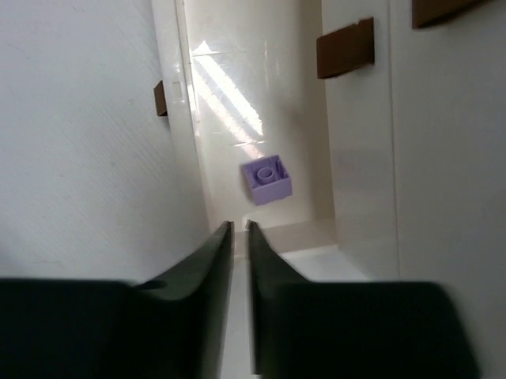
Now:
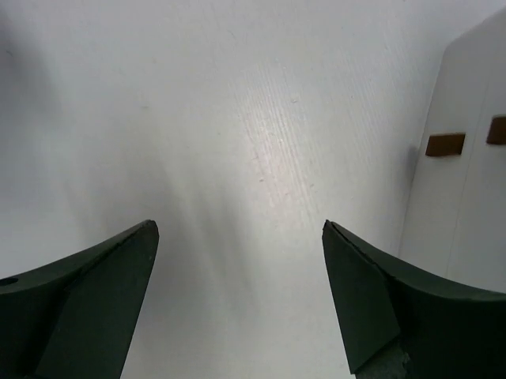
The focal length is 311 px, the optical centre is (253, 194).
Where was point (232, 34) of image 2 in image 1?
[18, 49]
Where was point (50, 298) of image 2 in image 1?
on the gripper
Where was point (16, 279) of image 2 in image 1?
on the gripper
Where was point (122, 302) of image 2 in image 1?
on the gripper
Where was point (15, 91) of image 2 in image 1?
out of view
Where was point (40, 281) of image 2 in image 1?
on the gripper
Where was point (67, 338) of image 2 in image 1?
on the gripper
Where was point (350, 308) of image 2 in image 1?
on the gripper
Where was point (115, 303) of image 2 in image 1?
on the gripper
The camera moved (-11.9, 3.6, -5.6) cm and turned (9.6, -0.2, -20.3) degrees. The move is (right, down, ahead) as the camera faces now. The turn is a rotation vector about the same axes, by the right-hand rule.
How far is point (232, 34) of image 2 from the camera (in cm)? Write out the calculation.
Match in image 1: (18, 49)
Lens distortion: small
Without the rotation = (18, 49) rotated by (-9.6, 0.2, 20.3) degrees = (89, 43)
Disparity in x = 89 − 232 = -143 px
Pixels from centre = 89 − 253 = -164 px
Depth = (focal length × move right − pixels from centre × move ahead) ÷ disparity = (311 × (-11.9) − (-164) × (-5.6)) ÷ (-143) = (-3700.9 − 918.4) ÷ (-143) = -4619.3 ÷ (-143) = 32.3 cm
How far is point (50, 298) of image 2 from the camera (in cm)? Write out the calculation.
Match in image 1: it moves with the camera, so can't triangulate
Depth by eye ≈ 7.1 cm
